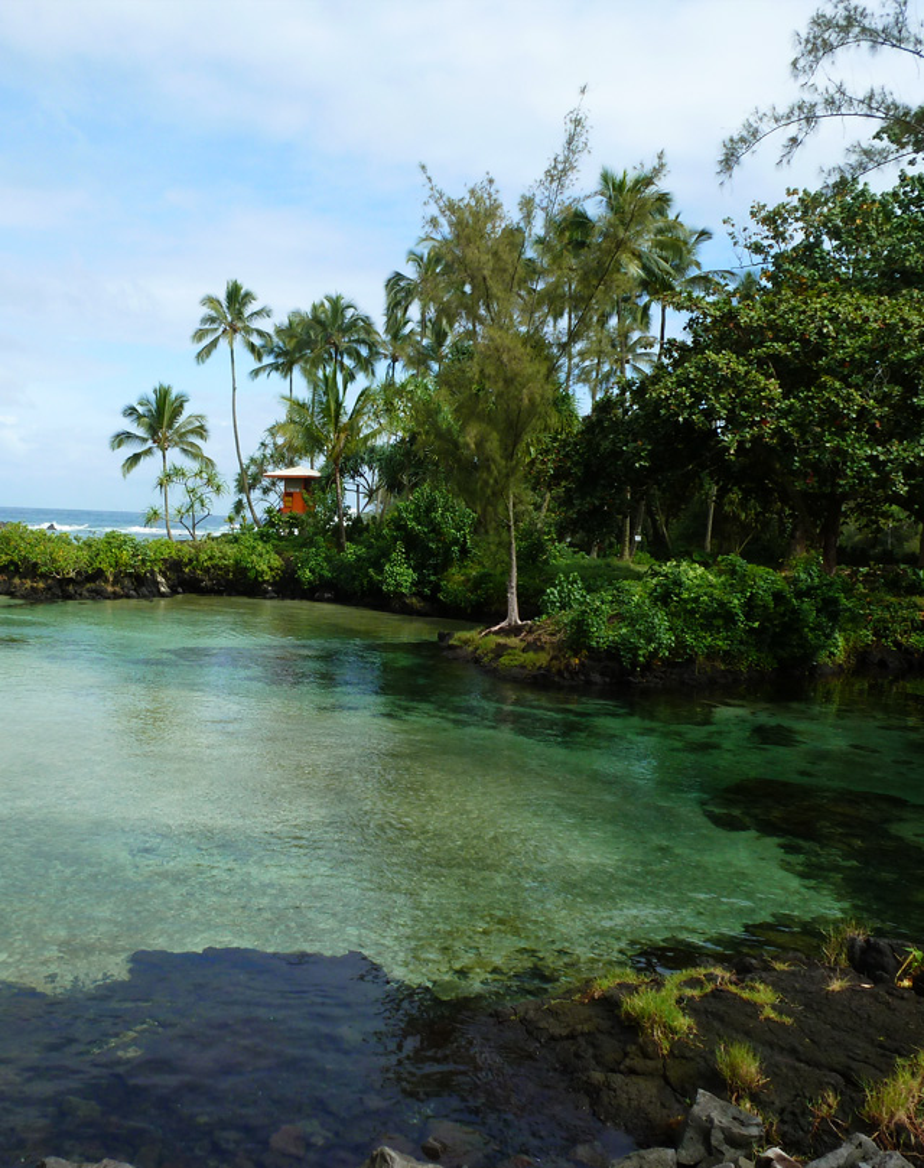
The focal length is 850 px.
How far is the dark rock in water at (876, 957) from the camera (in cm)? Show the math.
Edge pixels: (848, 960), (900, 960)
Real size ≈ 29.8 cm
Size in the image = 900 - 848 = 52 px
Depth = focal length * real size / size in the image = 850 * 29.8 / 52 = 487.1 cm
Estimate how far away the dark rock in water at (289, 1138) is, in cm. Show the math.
Edge pixels: (268, 1141), (305, 1141)
Real size ≈ 15.5 cm
Size in the image = 305 - 268 = 37 px
Depth = focal length * real size / size in the image = 850 * 15.5 / 37 = 356.1 cm
